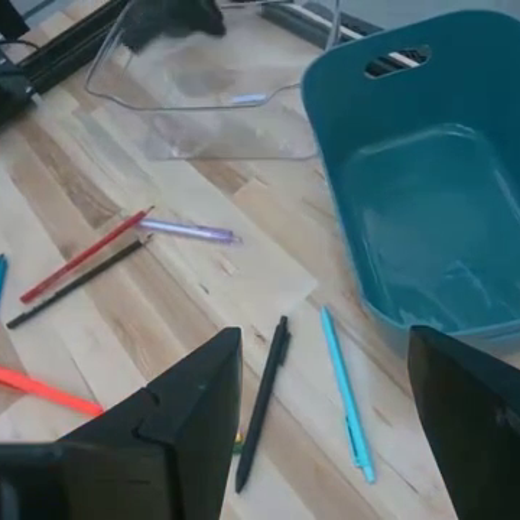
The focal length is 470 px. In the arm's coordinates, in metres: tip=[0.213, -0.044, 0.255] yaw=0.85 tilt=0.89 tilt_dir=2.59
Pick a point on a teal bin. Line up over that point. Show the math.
Teal bin: pixel (507, 218)
Spot straight below the gripper: (368, 469)
Error right in the picture: about 0.141 m
Error up in the picture: about 0.202 m
Picture right, in the arm's axes = (cos(yaw), sin(yaw)) = (cos(0.85), sin(0.85)) = (0.660, 0.751)
Picture up, in the arm's axes = (-sin(yaw), cos(yaw)) = (-0.751, 0.660)
Move = error right * picture right + error up * picture up = 0.141 * (0.660, 0.751) + 0.202 * (-0.751, 0.660) = (-0.059, 0.239) m
Goal = tip + move = (0.213, -0.044) + (-0.059, 0.239) = (0.154, 0.195) m
Length of the move = sqrt((-0.059)^2 + 0.239^2) = 0.246 m
Lined up before the move (within 0.02 m)? 0.246 >= 0.02, so no
